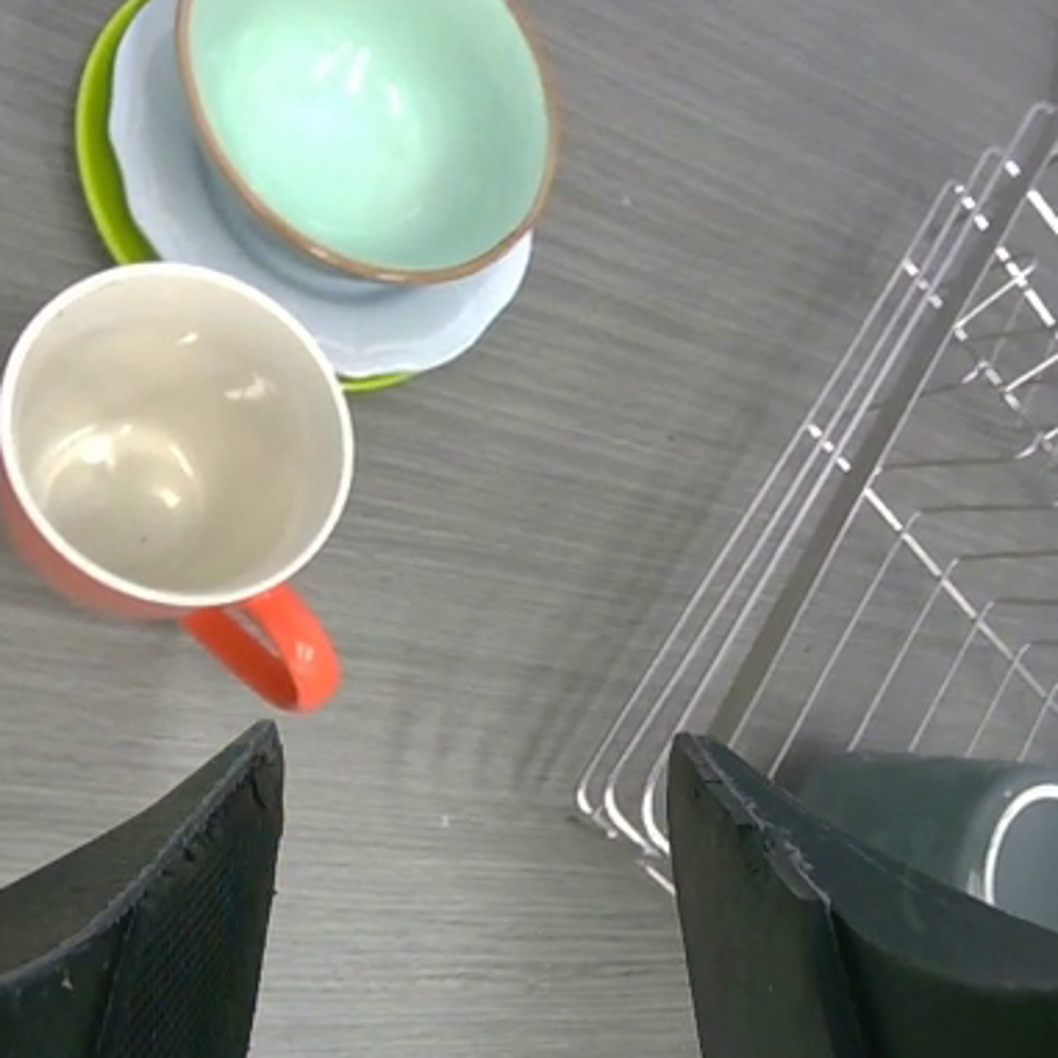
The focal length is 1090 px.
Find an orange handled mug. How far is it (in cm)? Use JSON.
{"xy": [170, 415], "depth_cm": 33.7}
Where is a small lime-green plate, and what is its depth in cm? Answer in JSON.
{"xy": [104, 192], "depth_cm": 33.2}
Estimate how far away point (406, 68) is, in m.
0.36
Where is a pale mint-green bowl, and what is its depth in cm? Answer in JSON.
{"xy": [370, 101], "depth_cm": 37.2}
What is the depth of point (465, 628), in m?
0.40
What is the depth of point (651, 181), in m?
0.46
